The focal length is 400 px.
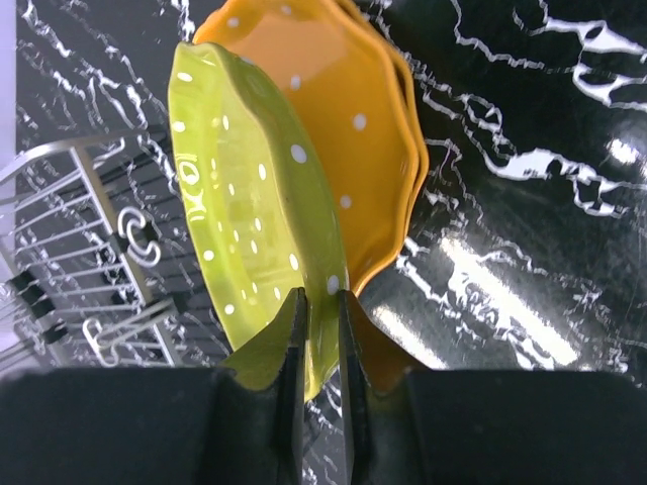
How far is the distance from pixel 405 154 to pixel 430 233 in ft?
0.20

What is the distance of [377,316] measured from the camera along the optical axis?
30.2 cm

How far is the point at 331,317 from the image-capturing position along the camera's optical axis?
0.471ft

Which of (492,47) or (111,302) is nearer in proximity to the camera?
(492,47)

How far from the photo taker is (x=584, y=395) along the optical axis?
0.03 m

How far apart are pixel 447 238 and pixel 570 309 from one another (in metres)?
0.08

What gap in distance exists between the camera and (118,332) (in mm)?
326

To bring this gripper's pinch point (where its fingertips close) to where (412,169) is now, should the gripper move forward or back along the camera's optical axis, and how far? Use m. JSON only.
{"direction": "forward", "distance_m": 0.068}

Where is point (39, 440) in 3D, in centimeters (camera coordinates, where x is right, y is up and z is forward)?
(-2.2, -1.5, 3.0)

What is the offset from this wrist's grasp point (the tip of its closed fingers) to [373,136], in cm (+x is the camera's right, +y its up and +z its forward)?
(2.8, 8.3, 7.8)

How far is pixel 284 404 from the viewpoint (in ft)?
0.20

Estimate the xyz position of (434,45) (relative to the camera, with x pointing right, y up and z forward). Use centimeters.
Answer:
(5.8, 10.9, 21.3)

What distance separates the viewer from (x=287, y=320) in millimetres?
108

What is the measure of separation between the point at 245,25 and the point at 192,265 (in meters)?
0.25

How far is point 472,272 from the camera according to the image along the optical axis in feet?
0.82

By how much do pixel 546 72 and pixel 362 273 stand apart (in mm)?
142

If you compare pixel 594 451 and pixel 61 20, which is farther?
pixel 61 20

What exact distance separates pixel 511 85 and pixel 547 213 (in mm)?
71

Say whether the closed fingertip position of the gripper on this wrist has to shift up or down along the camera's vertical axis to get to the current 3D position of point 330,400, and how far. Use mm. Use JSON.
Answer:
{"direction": "down", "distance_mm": 124}

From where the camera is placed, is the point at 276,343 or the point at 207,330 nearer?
the point at 276,343

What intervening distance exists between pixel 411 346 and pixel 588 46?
0.21 metres

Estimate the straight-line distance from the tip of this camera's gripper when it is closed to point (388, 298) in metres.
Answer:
0.15

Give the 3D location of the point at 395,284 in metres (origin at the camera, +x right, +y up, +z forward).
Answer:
(0.049, -0.027, 0.283)

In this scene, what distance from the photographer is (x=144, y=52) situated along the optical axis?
33.2 cm

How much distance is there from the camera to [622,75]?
177mm

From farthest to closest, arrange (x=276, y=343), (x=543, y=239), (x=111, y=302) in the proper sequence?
(x=111, y=302)
(x=543, y=239)
(x=276, y=343)

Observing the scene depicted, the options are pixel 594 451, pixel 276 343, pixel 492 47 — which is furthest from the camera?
pixel 492 47
